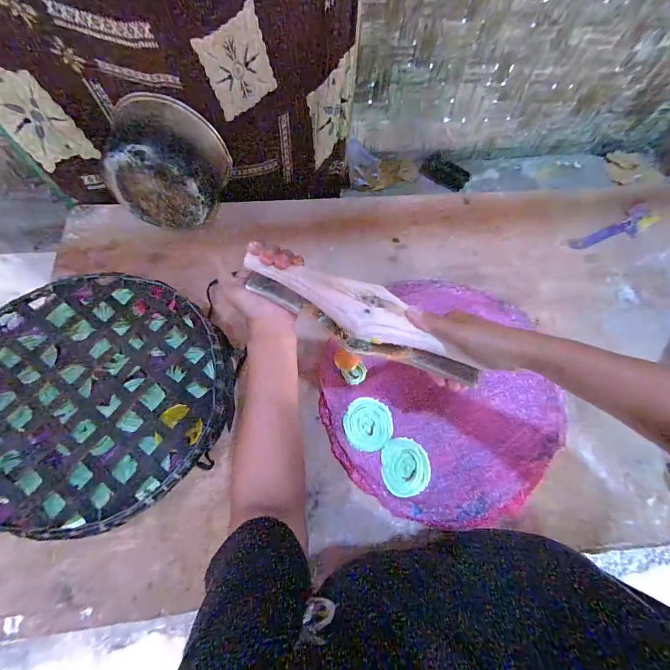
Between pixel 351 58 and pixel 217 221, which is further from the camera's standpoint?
pixel 217 221

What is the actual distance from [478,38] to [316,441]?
756 mm

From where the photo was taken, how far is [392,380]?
541 millimetres

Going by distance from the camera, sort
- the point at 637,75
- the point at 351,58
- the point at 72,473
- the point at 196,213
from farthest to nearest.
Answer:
the point at 637,75 → the point at 196,213 → the point at 351,58 → the point at 72,473

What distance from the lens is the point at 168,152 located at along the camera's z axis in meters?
0.500

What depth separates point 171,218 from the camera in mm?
598

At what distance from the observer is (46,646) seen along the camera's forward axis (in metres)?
1.117

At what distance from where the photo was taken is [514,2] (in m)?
0.577

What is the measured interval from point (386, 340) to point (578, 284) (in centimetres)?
50.4

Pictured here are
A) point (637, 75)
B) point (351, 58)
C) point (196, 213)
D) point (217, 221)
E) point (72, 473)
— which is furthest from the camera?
point (637, 75)

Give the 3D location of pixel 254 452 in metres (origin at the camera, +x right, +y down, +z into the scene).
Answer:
(-0.093, 0.136, 0.398)

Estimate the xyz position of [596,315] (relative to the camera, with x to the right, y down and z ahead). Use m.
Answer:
(0.492, -0.036, 0.649)

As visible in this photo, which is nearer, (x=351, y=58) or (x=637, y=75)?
(x=351, y=58)

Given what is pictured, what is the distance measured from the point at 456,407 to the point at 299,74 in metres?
0.551

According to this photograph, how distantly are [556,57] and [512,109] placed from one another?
4.22 inches

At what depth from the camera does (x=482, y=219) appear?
66.4 centimetres

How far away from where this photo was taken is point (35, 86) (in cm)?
48.7

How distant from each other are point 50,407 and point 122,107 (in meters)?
0.466

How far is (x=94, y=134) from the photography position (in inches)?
22.04

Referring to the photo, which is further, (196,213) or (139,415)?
(196,213)

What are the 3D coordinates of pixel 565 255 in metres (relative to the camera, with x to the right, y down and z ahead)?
(0.437, -0.150, 0.654)

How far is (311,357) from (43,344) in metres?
0.393

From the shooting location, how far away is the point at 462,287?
61.1 centimetres
